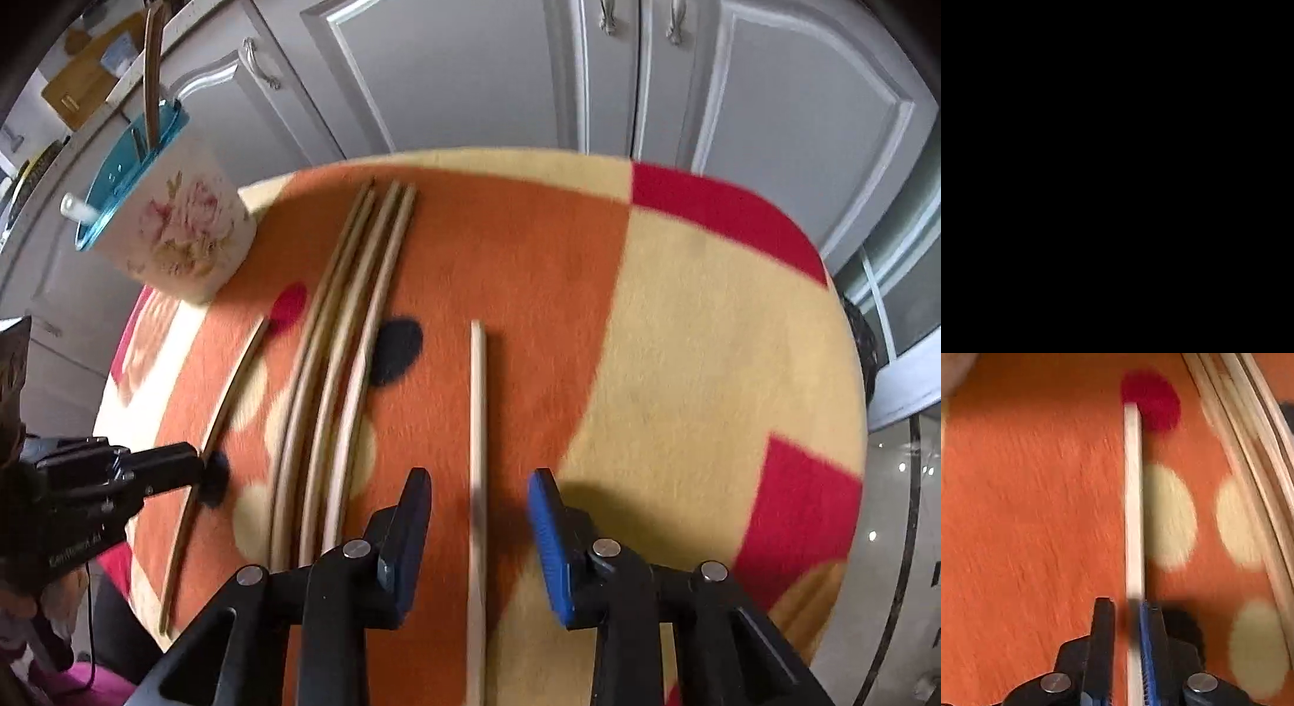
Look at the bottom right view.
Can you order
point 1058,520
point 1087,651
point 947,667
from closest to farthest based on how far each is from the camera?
point 1087,651 < point 947,667 < point 1058,520

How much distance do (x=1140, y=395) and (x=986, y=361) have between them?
0.237ft

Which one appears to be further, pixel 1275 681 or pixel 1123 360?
pixel 1123 360

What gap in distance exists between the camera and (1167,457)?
6.12 inches

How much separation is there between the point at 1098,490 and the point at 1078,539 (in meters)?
0.021

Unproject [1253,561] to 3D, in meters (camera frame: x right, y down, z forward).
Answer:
(0.058, 0.014, 0.151)

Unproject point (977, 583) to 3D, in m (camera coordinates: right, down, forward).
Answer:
(-0.050, 0.019, 0.127)

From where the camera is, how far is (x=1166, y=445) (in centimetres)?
15.7

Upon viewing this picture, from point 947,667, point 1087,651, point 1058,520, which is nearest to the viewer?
point 1087,651

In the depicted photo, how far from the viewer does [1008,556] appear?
0.433 ft

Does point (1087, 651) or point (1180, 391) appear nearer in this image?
point (1087, 651)

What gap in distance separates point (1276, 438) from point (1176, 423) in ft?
0.180

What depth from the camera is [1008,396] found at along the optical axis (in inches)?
5.83

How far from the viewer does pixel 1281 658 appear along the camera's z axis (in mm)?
143

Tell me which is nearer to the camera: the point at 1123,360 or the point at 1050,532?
the point at 1050,532

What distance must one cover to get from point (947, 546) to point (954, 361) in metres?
0.072

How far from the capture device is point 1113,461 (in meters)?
0.150

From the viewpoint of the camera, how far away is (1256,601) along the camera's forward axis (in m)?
0.147

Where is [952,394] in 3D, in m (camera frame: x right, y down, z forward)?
(-0.071, -0.058, 0.143)

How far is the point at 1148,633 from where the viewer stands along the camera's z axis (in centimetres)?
10.0

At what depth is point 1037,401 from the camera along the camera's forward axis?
150mm

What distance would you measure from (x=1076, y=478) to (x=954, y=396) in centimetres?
6.5
